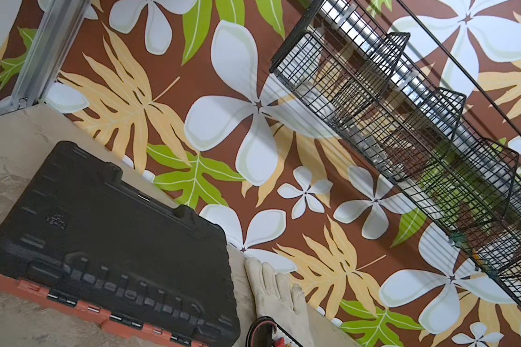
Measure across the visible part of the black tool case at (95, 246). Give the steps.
Actual size ≈ 25.6 cm
Edges: (14, 205), (237, 320)
Size in pixels = sqrt((237 - 14)^2 + (320 - 205)^2) = 251 px
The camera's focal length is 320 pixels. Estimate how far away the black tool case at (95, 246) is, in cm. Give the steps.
Depth = focal length * actual size / size in pixels = 320 * 25.6 / 251 = 32.6 cm
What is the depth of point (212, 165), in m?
0.59
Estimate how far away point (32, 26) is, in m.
0.47
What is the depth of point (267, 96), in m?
0.53
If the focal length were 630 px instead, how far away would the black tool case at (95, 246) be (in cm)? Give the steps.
Depth = focal length * actual size / size in pixels = 630 * 25.6 / 251 = 64.3 cm
